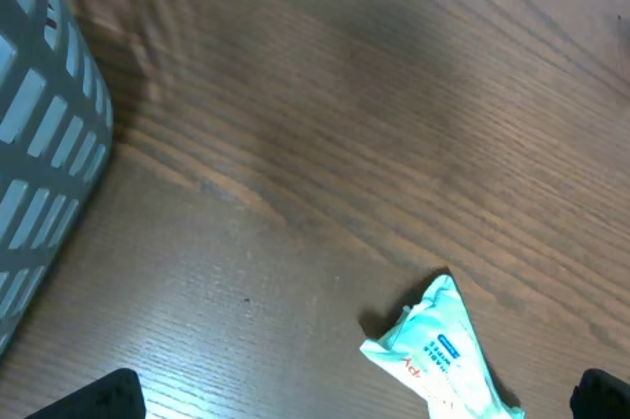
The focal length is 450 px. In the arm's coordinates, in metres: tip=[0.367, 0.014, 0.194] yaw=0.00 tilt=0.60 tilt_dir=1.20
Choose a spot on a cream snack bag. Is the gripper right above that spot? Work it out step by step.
Cream snack bag: at (428, 353)
Where the gripper would land: (277, 319)
Error right in the image ~ 0.089 m
Error up in the image ~ -0.019 m
Image right, in the arm's axes = (cos(yaw), sin(yaw)) = (cos(0.00), sin(0.00)) = (1.000, 0.000)
Image up, in the arm's axes = (-sin(yaw), cos(yaw)) = (0.000, 1.000)
Move = error right * image right + error up * image up = 0.089 * (1.000, 0.000) + (-0.019) * (0.000, 1.000) = (0.089, -0.019) m
Goal = tip + move = (0.367, 0.014) + (0.089, -0.019) = (0.456, -0.005) m
Length of the move = sqrt(0.089**2 + (-0.019)**2) = 0.091 m
Lined up (within 0.02 m)? 0.091 >= 0.02, so no
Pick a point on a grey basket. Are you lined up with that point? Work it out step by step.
Grey basket: at (10, 112)
Where the gripper would land: (277, 319)
Error right in the image ~ -0.092 m
Error up in the image ~ 0.074 m
Image right, in the arm's axes = (cos(yaw), sin(yaw)) = (cos(0.00), sin(0.00)) = (1.000, 0.000)
Image up, in the arm's axes = (-sin(yaw), cos(yaw)) = (0.000, 1.000)
Move = error right * image right + error up * image up = -0.092 * (1.000, 0.000) + 0.074 * (0.000, 1.000) = (-0.092, 0.074) m
Goal = tip + move = (0.367, 0.014) + (-0.092, 0.074) = (0.275, 0.088) m
Length of the move = sqrt((-0.092)**2 + 0.074**2) = 0.118 m
Lined up (within 0.02 m)? 0.118 >= 0.02, so no
